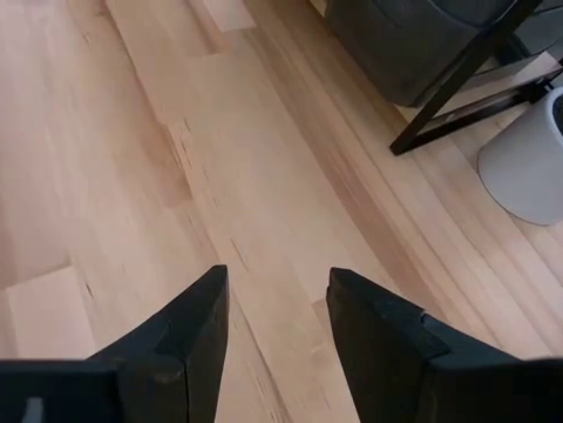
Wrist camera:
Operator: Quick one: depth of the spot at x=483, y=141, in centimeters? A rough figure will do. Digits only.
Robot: 39
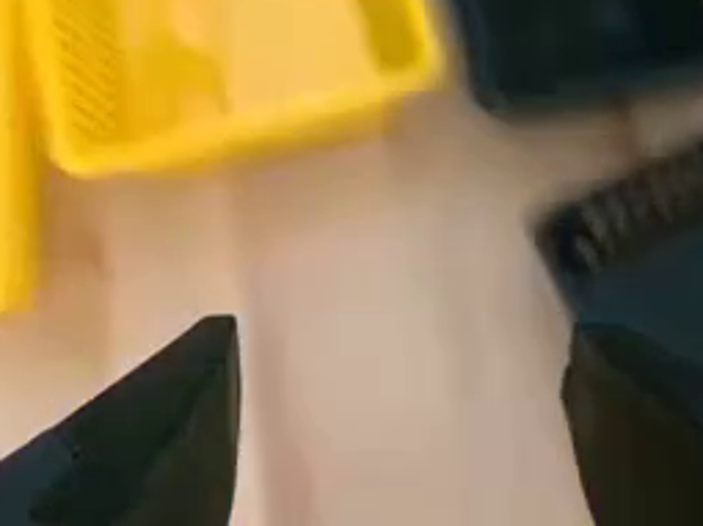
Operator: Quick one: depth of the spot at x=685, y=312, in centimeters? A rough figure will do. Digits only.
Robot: 29
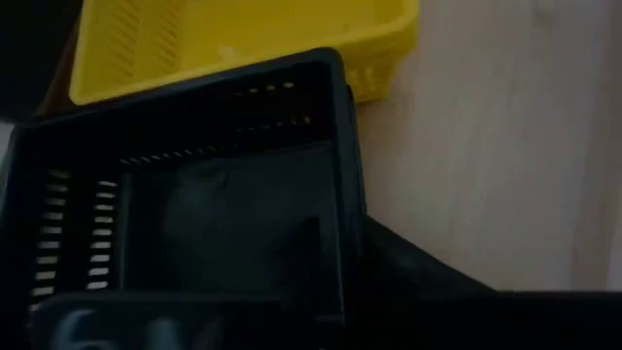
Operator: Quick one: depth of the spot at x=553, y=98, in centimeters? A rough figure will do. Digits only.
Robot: 15
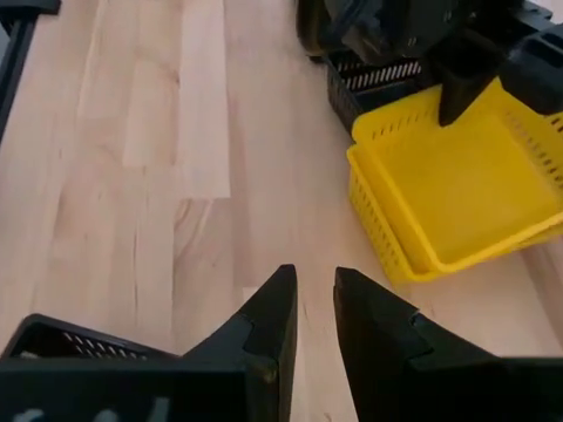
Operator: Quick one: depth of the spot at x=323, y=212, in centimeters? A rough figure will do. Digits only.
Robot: 33
